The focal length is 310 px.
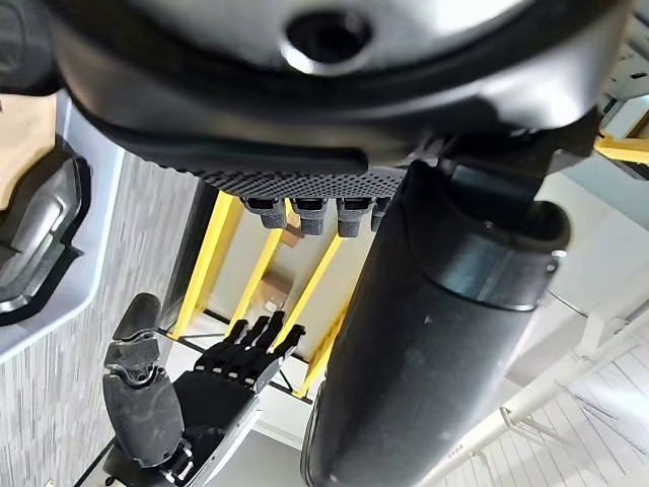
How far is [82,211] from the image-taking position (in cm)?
53.2

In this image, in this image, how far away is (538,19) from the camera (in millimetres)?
39

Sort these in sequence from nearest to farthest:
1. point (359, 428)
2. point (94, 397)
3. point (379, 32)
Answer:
1. point (379, 32)
2. point (359, 428)
3. point (94, 397)

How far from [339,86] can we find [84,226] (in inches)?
27.08

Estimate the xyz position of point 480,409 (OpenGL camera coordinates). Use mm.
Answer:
(36, -39, -77)

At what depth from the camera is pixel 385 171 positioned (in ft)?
0.270

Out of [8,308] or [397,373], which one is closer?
[397,373]

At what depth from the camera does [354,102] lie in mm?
48

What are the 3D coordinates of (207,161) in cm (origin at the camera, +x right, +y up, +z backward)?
(-2.7, 1.9, -6.2)

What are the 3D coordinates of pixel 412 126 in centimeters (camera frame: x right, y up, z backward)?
(1.2, 2.1, -5.1)

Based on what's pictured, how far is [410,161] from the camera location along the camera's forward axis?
6.4 centimetres

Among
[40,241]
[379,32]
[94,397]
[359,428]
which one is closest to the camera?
[379,32]

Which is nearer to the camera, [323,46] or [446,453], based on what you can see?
[323,46]

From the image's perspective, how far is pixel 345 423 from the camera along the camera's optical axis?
88 mm

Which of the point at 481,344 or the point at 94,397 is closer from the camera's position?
the point at 481,344

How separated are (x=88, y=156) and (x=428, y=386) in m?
0.640

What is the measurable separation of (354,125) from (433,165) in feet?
0.064

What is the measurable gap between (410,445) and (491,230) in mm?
64

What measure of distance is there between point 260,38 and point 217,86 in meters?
0.010

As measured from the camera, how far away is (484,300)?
0.061 meters

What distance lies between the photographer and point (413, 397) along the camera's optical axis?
76 mm

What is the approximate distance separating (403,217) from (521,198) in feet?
0.070

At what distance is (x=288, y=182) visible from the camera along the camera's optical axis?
3.52 inches
